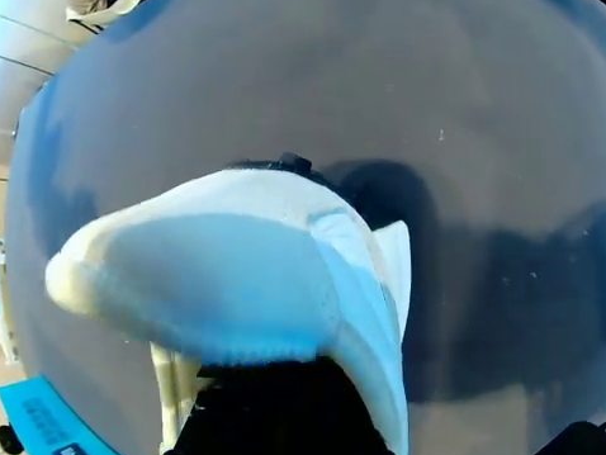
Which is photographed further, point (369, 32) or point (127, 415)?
point (127, 415)

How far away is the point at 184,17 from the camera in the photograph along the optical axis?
18.0 centimetres

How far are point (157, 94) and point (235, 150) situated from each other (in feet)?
0.346

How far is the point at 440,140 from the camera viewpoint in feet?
0.403

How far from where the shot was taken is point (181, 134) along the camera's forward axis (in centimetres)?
17.0

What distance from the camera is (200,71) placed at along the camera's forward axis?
16.9 centimetres

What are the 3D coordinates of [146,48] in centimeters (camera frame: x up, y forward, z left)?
(18.4, 19.3, 15.5)

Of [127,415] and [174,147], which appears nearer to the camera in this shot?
[174,147]

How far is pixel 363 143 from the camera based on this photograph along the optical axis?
0.135m

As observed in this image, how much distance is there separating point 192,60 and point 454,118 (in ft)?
0.637

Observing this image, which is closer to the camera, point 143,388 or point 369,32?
point 369,32

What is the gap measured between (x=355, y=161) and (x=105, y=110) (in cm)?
26.0

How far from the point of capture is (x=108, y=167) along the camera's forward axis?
0.198 metres

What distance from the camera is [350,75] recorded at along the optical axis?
13.7 centimetres

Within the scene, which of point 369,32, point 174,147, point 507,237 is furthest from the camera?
point 174,147

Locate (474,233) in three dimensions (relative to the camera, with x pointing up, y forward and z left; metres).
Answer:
(-0.003, 0.117, -0.088)

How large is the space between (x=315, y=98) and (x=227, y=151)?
0.207ft

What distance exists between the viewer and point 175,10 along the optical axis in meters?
0.186

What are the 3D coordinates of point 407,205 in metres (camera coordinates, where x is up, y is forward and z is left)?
(0.011, 0.128, -0.053)

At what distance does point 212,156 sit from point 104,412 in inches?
13.78

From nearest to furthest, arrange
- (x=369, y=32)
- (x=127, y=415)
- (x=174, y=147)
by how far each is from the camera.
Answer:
(x=369, y=32)
(x=174, y=147)
(x=127, y=415)

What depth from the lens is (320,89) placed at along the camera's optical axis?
14.2 cm

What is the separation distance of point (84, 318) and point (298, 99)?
0.999 feet
